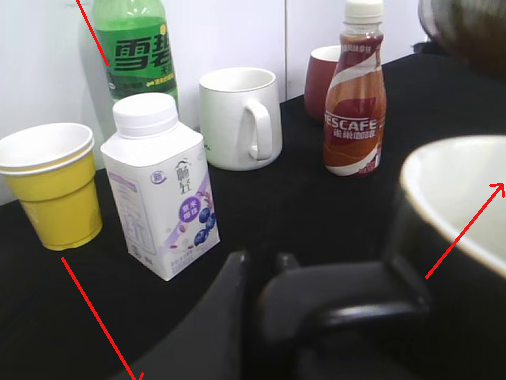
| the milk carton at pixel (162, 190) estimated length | 5.0 in |
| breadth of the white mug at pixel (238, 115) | 3.4 in |
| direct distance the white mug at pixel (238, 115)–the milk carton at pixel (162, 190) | 6.1 in |
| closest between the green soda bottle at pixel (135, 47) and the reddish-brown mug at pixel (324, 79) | the green soda bottle |
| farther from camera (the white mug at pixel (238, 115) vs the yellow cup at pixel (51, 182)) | the white mug |
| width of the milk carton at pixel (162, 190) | 2.7 in |
